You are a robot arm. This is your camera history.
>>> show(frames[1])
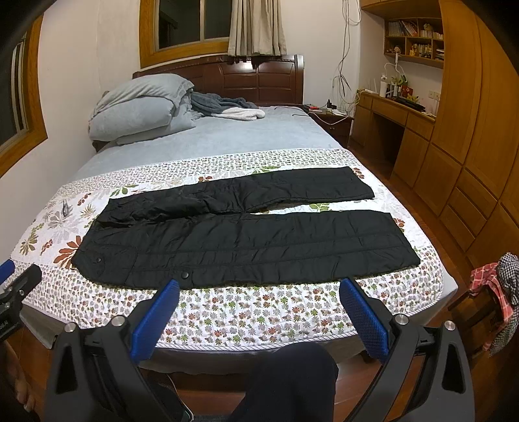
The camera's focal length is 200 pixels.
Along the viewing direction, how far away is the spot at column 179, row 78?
111.0 centimeters
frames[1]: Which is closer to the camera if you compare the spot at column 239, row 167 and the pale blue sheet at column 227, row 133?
The spot at column 239, row 167
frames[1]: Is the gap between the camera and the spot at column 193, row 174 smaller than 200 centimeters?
Yep
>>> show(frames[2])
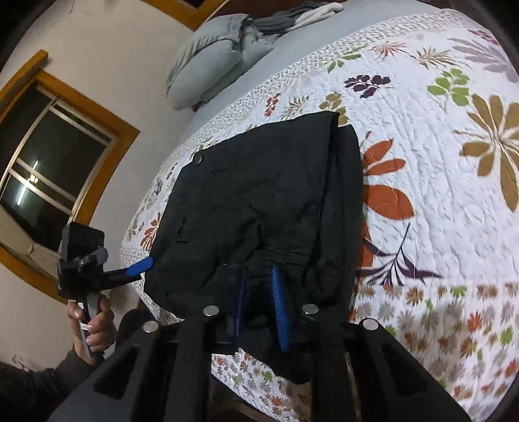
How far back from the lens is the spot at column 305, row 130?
15.9 centimeters
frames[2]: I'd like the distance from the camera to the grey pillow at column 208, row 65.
88.0 centimeters
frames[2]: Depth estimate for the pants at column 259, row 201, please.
16.8 centimeters
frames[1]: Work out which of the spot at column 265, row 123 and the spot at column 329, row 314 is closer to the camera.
The spot at column 329, row 314
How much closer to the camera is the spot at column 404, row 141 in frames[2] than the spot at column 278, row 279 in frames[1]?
23.6 centimeters
